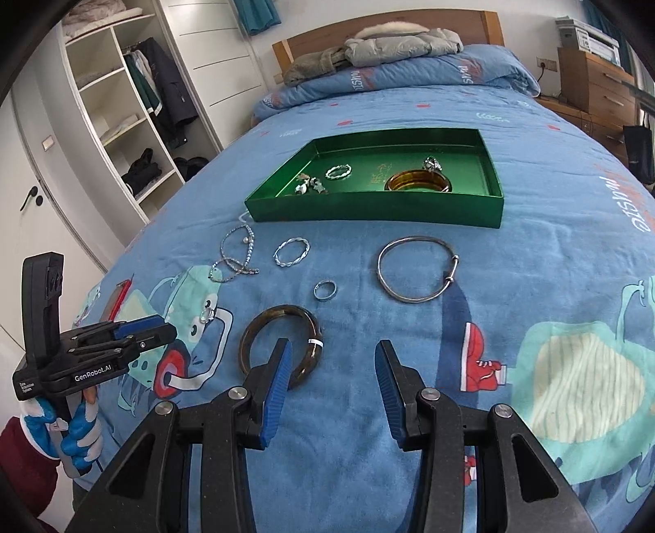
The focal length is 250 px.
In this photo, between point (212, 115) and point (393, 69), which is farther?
point (212, 115)

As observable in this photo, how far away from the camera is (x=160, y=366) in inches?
8.82

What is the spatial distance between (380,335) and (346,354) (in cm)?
2.7

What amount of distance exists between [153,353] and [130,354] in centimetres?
12.0

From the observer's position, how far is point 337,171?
35.8 cm

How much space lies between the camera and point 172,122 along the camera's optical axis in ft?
3.298

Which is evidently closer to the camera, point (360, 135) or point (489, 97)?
point (360, 135)

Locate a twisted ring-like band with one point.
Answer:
[339, 171]

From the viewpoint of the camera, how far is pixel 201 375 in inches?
7.92

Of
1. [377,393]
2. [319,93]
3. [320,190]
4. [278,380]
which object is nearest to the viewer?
[278,380]

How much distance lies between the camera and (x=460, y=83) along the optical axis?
0.805m

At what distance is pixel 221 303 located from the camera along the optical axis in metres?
0.250

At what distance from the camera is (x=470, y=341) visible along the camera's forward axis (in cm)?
14.7

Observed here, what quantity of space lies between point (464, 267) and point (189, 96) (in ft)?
5.471

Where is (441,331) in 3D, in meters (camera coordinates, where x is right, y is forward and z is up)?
(0.074, 0.159, -0.035)

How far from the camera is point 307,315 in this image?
19.7cm

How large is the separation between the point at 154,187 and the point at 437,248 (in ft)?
4.539

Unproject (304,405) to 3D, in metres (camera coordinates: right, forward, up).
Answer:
(-0.020, 0.157, -0.086)
